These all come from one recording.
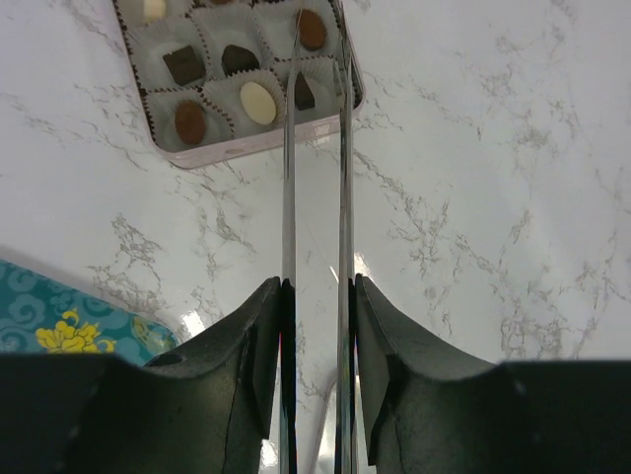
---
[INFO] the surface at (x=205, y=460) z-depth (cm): 6.0
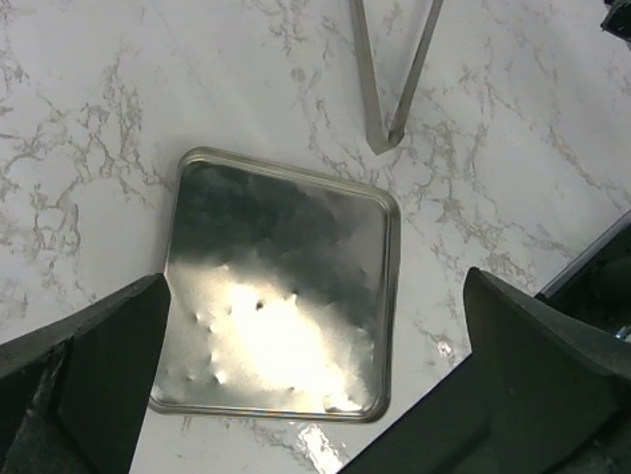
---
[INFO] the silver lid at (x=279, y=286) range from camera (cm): 39.4
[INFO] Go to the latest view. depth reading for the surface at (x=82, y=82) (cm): 36.4
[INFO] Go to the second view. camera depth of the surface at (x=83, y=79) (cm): 36.5
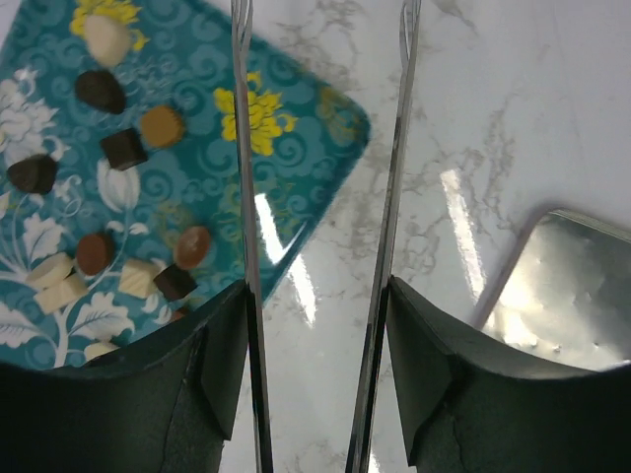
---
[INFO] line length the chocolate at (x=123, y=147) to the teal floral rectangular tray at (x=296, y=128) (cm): 13.2
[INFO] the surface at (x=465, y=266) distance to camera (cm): 31.8
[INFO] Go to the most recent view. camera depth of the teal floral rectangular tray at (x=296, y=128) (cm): 29.7
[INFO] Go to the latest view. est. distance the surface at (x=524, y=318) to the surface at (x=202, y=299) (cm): 27.3
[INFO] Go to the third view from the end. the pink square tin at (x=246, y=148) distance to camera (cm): 34.1
